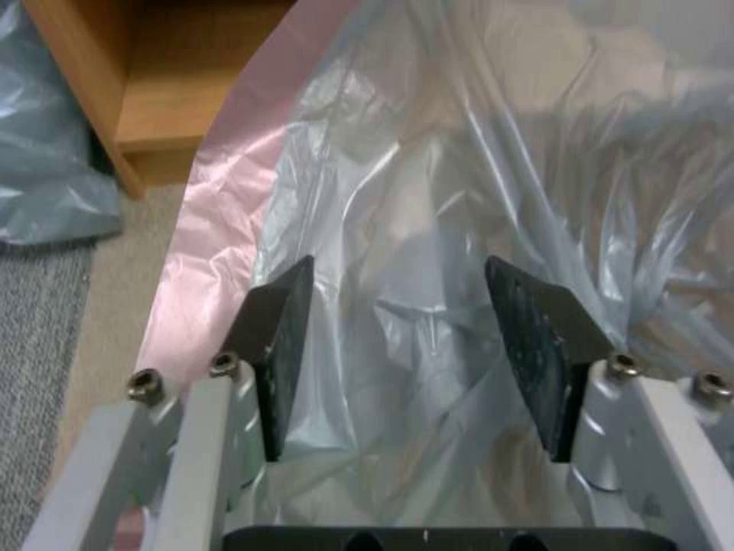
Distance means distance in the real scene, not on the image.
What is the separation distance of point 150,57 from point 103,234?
6.96 inches

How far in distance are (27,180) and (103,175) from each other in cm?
6.6

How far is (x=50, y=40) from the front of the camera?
12.94 inches

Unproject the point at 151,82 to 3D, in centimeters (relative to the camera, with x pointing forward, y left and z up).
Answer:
(44.7, 26.5, 17.7)

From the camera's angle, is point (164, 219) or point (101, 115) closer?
point (101, 115)

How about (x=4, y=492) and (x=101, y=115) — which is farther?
(x=101, y=115)

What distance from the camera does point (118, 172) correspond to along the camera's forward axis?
1.424 feet

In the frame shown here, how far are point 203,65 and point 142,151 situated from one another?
0.111m

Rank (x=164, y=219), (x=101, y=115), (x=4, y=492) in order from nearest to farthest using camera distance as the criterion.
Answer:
(x=4, y=492) < (x=101, y=115) < (x=164, y=219)

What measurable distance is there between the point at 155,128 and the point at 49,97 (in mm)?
96

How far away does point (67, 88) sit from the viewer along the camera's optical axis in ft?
1.269

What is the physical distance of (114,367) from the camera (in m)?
0.384

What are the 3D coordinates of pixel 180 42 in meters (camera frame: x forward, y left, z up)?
(0.479, 0.245, 0.228)

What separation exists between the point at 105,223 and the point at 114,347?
0.351 ft

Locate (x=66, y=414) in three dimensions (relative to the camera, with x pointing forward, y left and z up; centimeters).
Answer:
(36.4, 30.0, -10.2)

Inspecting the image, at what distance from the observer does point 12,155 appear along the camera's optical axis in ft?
1.190

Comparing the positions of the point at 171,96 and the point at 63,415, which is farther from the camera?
the point at 171,96

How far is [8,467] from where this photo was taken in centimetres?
34.0

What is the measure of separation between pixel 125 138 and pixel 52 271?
5.65 inches

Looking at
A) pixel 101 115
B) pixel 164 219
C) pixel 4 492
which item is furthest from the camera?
pixel 164 219

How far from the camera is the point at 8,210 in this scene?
37.2 cm

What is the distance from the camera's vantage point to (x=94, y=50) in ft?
1.252

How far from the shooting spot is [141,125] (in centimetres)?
42.1
